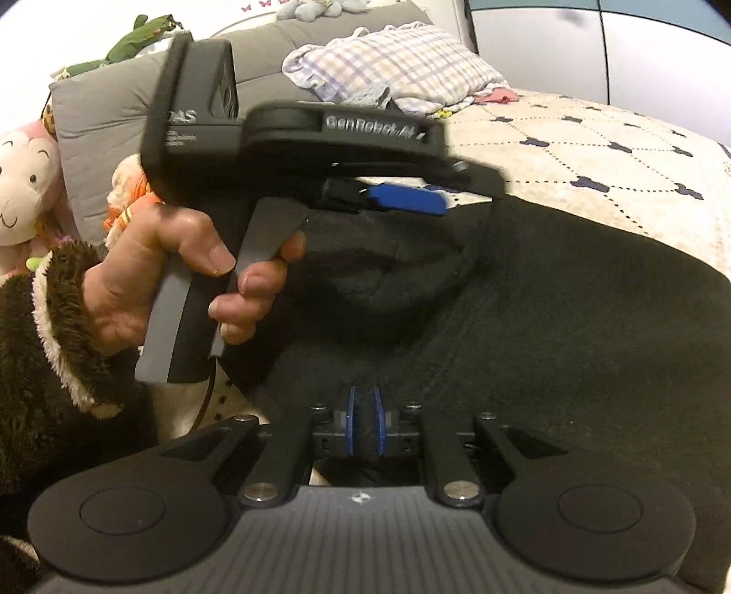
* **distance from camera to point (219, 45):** 0.11 metres
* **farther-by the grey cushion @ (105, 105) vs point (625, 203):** 0.19 metres
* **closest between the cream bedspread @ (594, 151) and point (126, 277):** point (126, 277)
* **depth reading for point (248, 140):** 0.11 metres
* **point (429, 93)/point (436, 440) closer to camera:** point (436, 440)
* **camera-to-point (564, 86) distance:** 1.20 metres
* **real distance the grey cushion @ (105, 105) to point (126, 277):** 0.76 metres
